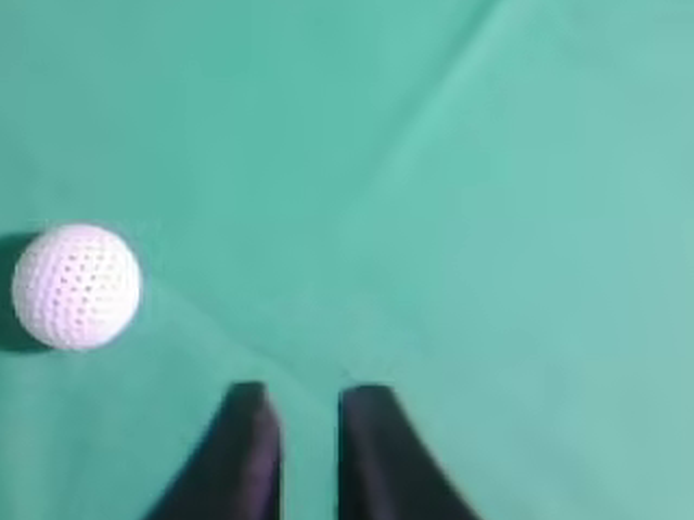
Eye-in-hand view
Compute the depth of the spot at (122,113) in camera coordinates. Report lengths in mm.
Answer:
That's 361 mm.
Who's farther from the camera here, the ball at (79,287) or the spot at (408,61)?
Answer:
The spot at (408,61).
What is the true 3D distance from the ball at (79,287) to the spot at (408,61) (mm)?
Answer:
Close to 141 mm.
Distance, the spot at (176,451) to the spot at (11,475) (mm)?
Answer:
I get 53 mm.
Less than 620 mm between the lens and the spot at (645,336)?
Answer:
Yes.
